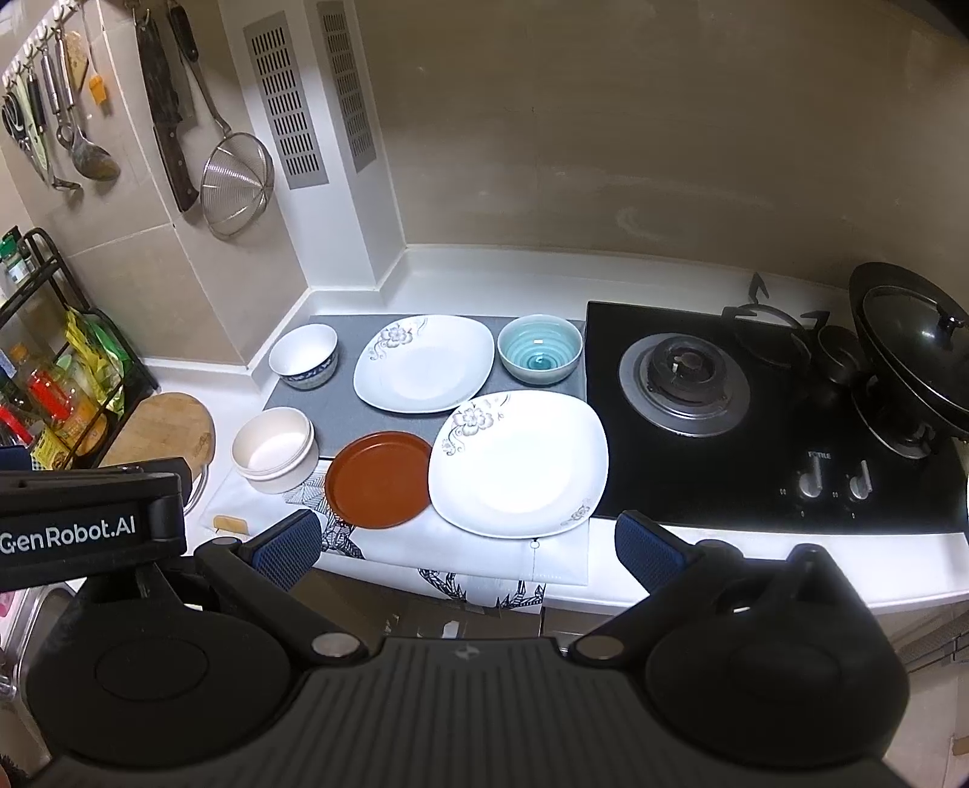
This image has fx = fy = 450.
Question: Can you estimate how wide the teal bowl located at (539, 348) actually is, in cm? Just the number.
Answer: 12.3

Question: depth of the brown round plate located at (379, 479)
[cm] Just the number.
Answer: 57.3

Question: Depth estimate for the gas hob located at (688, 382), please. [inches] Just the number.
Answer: 22.7

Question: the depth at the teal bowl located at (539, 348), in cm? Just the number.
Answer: 68.2

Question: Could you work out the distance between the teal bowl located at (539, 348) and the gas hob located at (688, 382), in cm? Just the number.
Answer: 22.9

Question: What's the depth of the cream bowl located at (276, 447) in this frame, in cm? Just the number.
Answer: 61.6

